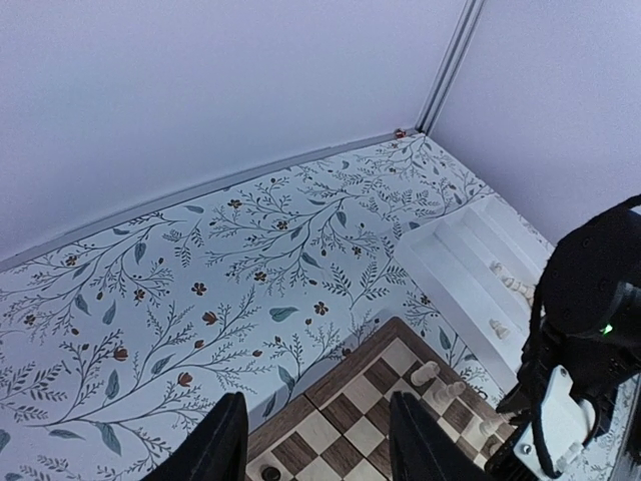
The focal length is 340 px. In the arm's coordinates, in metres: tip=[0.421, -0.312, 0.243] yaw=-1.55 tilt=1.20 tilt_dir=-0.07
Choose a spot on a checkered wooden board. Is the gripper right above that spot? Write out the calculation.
Checkered wooden board: pixel (339, 443)
Where the gripper would land: (264, 462)
Gap right in the picture ~ 0.065 m
Gap up in the picture ~ 0.021 m
Picture right, in the arm's axes = (cos(yaw), sin(yaw)) = (cos(-1.55), sin(-1.55)) = (0.021, -1.000)
Picture up, in the arm's axes = (-sin(yaw), cos(yaw)) = (1.000, 0.021)
Move = gap right * picture right + gap up * picture up = 0.065 * (0.021, -1.000) + 0.021 * (1.000, 0.021) = (0.022, -0.065) m
Target = tip + move = (0.421, -0.312) + (0.022, -0.065) = (0.443, -0.377) m
Distance to move = sqrt(0.022**2 + (-0.065)**2) = 0.069 m
Lined up (within 0.02 m)? 0.069 >= 0.02, so no
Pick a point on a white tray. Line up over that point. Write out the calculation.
White tray: pixel (448, 255)
Where the gripper would land: (264, 462)
Gap right in the picture ~ 0.250 m
Gap up in the picture ~ 0.287 m
Picture right, in the arm's axes = (cos(yaw), sin(yaw)) = (cos(-1.55), sin(-1.55)) = (0.021, -1.000)
Picture up, in the arm's axes = (-sin(yaw), cos(yaw)) = (1.000, 0.021)
Move = gap right * picture right + gap up * picture up = 0.250 * (0.021, -1.000) + 0.287 * (1.000, 0.021) = (0.292, -0.244) m
Target = tip + move = (0.421, -0.312) + (0.292, -0.244) = (0.713, -0.556) m
Distance to move = sqrt(0.292**2 + (-0.244)**2) = 0.381 m
Lined up already (within 0.02 m)? 0.381 >= 0.02, so no
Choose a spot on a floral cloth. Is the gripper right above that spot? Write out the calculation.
Floral cloth: pixel (243, 288)
Where the gripper would land: (264, 462)
Gap right in the picture ~ -0.037 m
Gap up in the picture ~ 0.193 m
Picture right, in the arm's axes = (cos(yaw), sin(yaw)) = (cos(-1.55), sin(-1.55)) = (0.021, -1.000)
Picture up, in the arm's axes = (-sin(yaw), cos(yaw)) = (1.000, 0.021)
Move = gap right * picture right + gap up * picture up = -0.037 * (0.021, -1.000) + 0.193 * (1.000, 0.021) = (0.192, 0.041) m
Target = tip + move = (0.421, -0.312) + (0.192, 0.041) = (0.613, -0.271) m
Distance to move = sqrt(0.192**2 + 0.041**2) = 0.196 m
Lined up (within 0.02 m)? 0.196 >= 0.02, so no
